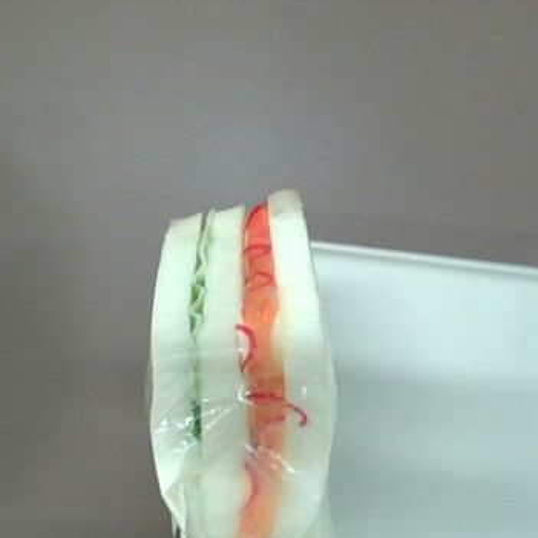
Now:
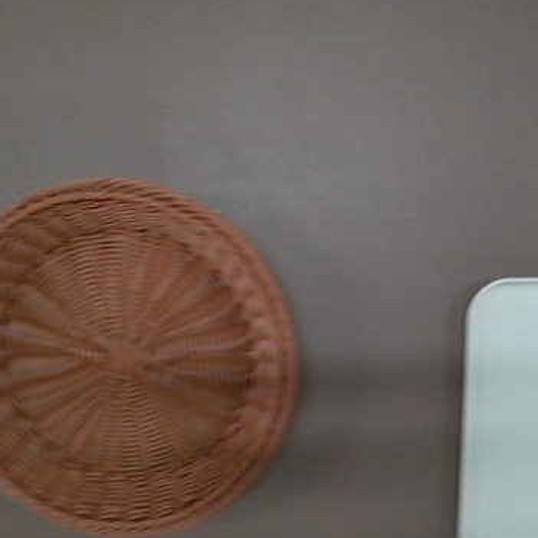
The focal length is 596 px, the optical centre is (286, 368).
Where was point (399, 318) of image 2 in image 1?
[119, 278]
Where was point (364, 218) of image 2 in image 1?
[74, 119]
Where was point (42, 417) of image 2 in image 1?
out of view
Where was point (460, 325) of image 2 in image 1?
hidden
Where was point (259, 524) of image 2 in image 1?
out of view
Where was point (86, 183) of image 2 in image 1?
out of view
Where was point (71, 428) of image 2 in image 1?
out of view
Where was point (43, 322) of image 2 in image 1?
out of view
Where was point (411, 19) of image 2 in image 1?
out of view
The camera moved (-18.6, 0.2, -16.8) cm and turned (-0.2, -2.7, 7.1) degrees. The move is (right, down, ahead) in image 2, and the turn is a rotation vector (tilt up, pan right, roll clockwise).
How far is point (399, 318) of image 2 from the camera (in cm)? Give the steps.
Same point in image 1: (119, 278)
Lens distortion: small
With the camera's turn undone = (119, 278) rotated by (0.2, 2.7, -7.1) degrees = (139, 296)
Parallax in x = 139 - 399 = -260 px
Pixels from centre = 139 - 286 = -147 px
Depth = (focal length × move right - pixels from centre × move ahead) / parallax = (596 × (-18.6) - (-147) × (-16.8)) / (-260) = (-11085.6 - 2469.6) / (-260) = -13555.2 / (-260) = 52.1 cm
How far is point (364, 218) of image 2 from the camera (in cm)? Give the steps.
Same point in image 1: (74, 119)
Lens distortion: small
With the camera's turn undone = (74, 119) rotated by (0.2, 2.7, -7.1) degrees = (76, 147)
Parallax in x = 76 - 364 = -288 px
Pixels from centre = 76 - 286 = -210 px
Depth = (focal length × move right - pixels from centre × move ahead) / parallax = (596 × (-18.6) - (-210) × (-16.8)) / (-288) = (-11085.6 - 3528) / (-288) = -14613.6 / (-288) = 50.7 cm
